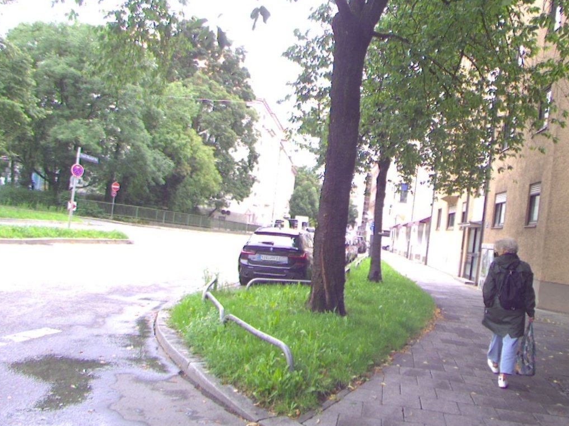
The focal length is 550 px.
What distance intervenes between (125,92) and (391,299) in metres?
6.81

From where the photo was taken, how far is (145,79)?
11.6 meters

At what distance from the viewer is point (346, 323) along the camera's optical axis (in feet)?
24.2

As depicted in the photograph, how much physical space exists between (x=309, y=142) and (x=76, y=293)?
818 centimetres

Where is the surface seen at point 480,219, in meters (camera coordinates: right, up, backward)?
(8.34, -0.23, -22.64)

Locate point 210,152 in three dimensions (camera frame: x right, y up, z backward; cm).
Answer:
(-679, 539, -5282)

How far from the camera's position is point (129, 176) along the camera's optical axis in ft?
148

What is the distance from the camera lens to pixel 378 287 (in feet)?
43.6

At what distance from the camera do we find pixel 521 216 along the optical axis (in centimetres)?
1665

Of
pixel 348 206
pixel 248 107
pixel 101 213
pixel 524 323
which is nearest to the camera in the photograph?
pixel 524 323

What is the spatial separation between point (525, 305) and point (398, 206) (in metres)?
50.6

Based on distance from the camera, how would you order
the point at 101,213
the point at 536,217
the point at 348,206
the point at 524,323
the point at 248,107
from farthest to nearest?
the point at 248,107 > the point at 101,213 > the point at 536,217 > the point at 348,206 > the point at 524,323

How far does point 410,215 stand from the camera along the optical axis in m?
50.6

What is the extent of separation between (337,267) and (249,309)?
1413 millimetres

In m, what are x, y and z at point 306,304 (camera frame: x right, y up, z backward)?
(0.34, -1.32, -8.23)

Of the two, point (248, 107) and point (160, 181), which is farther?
point (248, 107)

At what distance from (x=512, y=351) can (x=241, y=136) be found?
2418 inches

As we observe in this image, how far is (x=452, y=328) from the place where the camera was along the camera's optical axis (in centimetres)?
921

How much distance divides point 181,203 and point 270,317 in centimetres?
5241

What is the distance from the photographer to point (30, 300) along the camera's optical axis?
829cm

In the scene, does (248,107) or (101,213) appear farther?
(248,107)

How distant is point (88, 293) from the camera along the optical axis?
31.5 feet

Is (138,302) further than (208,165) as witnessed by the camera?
No
